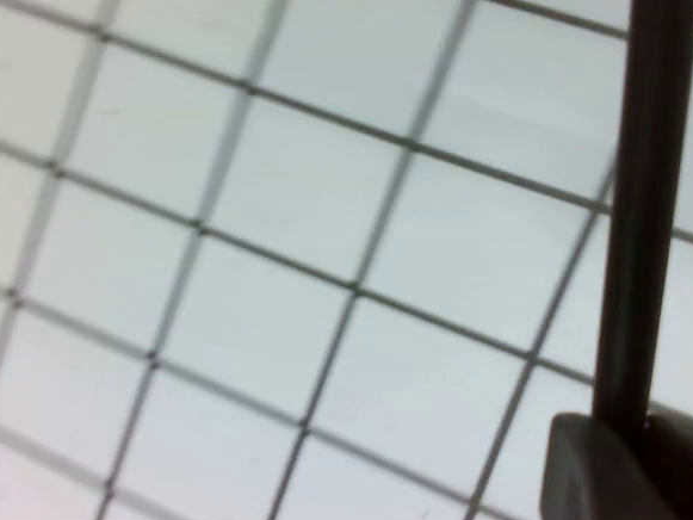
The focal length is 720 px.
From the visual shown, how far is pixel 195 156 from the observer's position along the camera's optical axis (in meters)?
0.232

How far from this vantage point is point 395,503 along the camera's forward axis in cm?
22.6

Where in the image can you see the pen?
(645,198)

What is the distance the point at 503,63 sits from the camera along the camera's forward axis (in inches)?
8.52

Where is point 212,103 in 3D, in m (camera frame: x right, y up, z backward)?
(-0.042, 0.050, -0.230)

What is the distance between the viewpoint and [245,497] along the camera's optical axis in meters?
0.233

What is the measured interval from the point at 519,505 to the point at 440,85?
129 millimetres

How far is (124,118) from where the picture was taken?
23.7cm

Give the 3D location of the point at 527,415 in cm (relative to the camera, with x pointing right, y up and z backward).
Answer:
(5.4, -4.7, -21.8)

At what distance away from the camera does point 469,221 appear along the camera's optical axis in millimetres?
218

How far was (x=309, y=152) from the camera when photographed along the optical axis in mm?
227

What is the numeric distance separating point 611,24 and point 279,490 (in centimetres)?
17.1

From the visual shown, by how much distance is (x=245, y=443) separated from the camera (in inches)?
9.18

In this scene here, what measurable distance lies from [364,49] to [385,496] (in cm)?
13.9

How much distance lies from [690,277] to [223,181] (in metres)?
0.141
